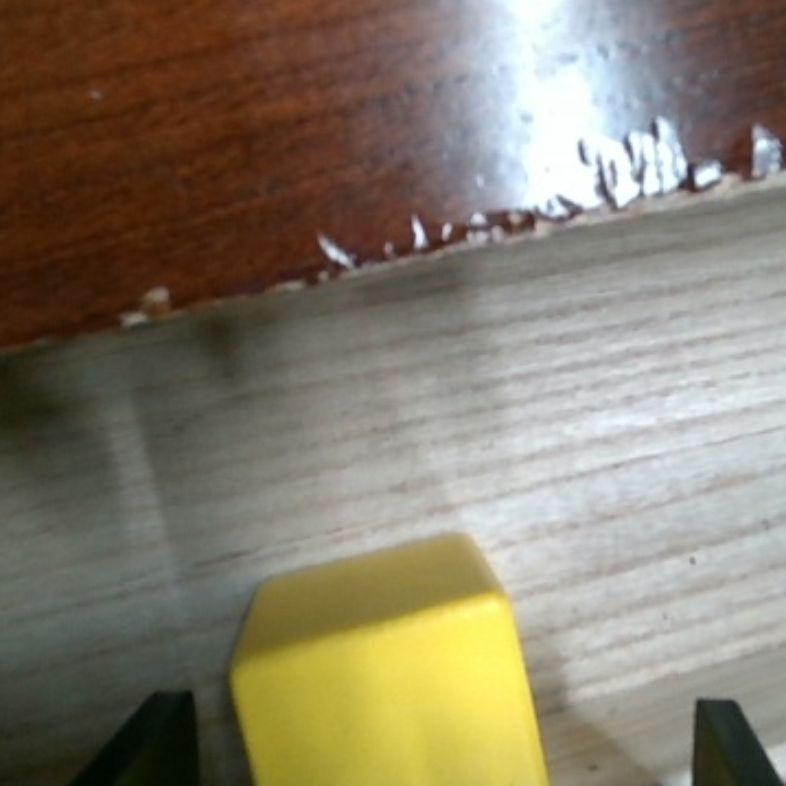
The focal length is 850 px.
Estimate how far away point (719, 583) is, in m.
0.21
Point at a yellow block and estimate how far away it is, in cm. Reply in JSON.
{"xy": [379, 679], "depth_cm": 14.8}
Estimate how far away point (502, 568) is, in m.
0.20
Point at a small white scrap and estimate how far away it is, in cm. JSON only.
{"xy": [331, 248], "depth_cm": 10.3}
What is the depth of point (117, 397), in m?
0.18
